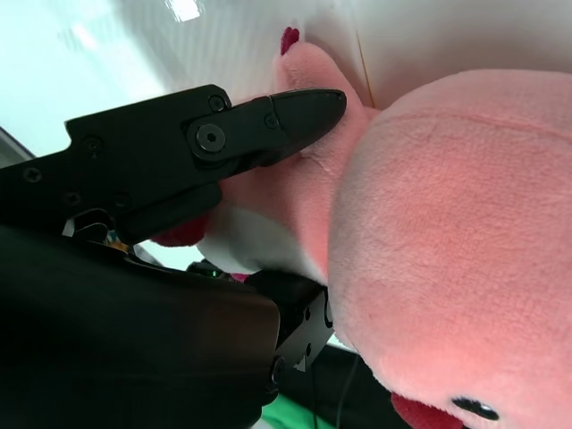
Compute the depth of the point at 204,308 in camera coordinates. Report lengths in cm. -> 7.0 cm
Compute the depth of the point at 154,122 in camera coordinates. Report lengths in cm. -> 7.8 cm
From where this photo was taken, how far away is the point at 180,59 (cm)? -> 17.5 cm
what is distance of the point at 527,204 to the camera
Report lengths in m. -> 0.072 m
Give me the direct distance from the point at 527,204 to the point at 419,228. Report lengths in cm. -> 2.2 cm
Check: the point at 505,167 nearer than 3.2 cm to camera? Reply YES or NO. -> NO
